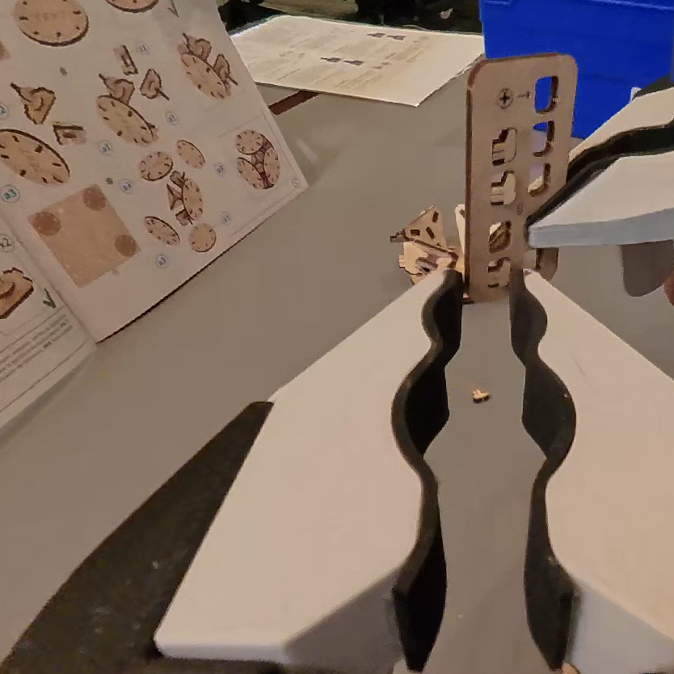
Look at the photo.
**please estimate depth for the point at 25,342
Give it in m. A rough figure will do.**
Roughly 0.32m.

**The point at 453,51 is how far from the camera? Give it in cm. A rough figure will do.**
The camera is 67cm from the point at 453,51.

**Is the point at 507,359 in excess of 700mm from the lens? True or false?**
False.

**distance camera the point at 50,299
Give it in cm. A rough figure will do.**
I'd estimate 34cm.

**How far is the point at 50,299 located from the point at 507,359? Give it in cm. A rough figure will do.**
approx 21cm

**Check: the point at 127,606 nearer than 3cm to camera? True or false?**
False.

